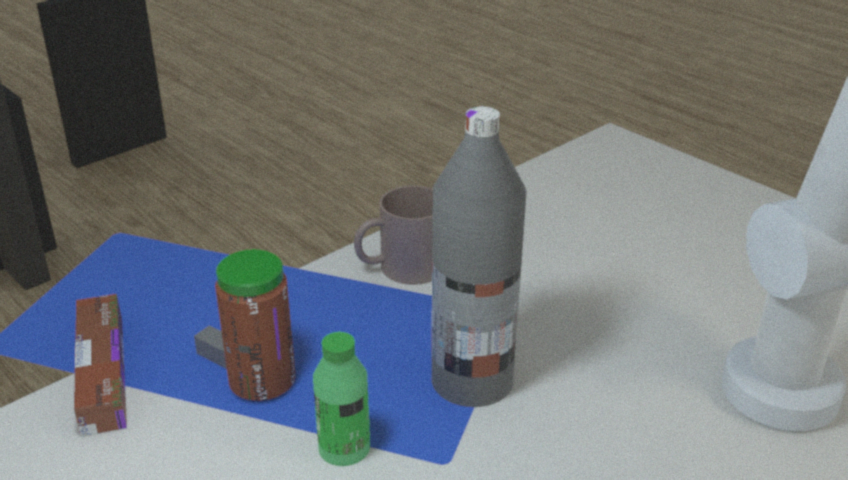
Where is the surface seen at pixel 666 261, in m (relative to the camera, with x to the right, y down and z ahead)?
(0.308, 0.027, 1.221)

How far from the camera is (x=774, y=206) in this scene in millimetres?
885

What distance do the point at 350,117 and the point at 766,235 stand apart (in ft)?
8.488

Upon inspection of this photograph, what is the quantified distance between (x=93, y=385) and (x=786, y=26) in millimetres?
3881

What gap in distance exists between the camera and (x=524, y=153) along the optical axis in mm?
3161

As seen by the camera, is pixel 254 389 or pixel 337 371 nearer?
pixel 337 371

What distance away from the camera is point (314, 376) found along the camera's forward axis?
88.8 cm

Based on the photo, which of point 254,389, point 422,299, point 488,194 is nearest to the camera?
point 488,194

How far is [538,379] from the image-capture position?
1.029m

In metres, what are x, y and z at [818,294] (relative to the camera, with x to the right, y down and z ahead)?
(0.369, 0.051, 0.899)

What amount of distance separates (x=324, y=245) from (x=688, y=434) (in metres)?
1.822

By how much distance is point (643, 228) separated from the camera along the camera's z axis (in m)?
1.287

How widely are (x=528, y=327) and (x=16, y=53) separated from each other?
3.403 metres

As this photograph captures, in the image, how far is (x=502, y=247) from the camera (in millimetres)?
892

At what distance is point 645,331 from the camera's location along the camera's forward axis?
1.100 meters

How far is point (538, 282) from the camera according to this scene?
1.181 meters

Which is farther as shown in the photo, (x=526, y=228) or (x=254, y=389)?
(x=526, y=228)
